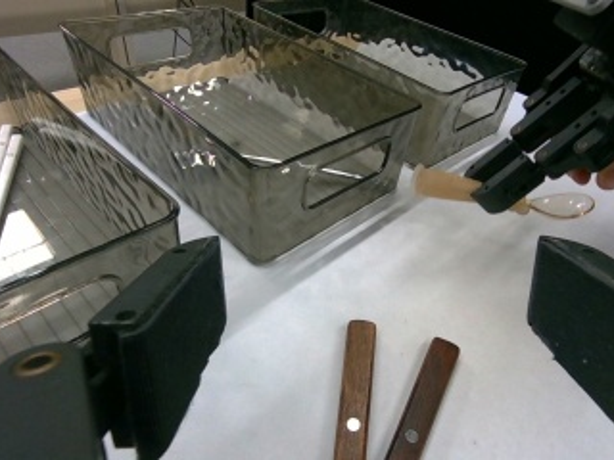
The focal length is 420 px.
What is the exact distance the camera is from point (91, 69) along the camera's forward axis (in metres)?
0.341

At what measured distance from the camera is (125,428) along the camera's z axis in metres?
0.069

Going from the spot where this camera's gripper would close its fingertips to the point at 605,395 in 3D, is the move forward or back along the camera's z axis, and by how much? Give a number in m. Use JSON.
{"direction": "back", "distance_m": 0.044}

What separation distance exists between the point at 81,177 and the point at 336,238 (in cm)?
17.4

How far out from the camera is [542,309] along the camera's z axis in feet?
0.279

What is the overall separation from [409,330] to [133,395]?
20.0 cm

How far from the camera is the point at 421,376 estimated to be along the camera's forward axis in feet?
0.691

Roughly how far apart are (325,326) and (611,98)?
20.3cm

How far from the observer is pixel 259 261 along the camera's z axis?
27.0cm

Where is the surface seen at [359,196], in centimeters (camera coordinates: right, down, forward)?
(4.0, -2.5, 30.9)

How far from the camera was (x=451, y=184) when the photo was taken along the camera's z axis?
0.843ft

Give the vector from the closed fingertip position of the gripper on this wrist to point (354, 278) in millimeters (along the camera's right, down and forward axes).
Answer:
(11, 24, 158)

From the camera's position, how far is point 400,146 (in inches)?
12.13

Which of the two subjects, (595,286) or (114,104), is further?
(114,104)

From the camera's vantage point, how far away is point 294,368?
0.220 metres

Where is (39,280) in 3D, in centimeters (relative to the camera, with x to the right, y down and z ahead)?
(-9.6, 1.8, 15.9)

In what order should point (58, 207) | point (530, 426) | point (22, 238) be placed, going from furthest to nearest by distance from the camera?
point (58, 207) → point (22, 238) → point (530, 426)

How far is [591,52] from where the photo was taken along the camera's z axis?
230 millimetres

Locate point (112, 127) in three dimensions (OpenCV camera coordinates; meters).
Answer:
(-0.161, -0.085, 0.361)

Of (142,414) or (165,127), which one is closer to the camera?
(142,414)

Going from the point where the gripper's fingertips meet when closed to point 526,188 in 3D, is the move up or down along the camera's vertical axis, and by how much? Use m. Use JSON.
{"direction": "up", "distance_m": 0.033}

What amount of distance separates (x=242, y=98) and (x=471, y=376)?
34.9 cm

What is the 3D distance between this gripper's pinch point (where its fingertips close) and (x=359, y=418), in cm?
11.4

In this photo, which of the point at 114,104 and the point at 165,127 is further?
the point at 114,104

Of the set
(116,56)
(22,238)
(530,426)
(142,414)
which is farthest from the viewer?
(116,56)

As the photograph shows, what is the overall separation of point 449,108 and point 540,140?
9.5cm

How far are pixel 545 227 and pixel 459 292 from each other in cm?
12.2
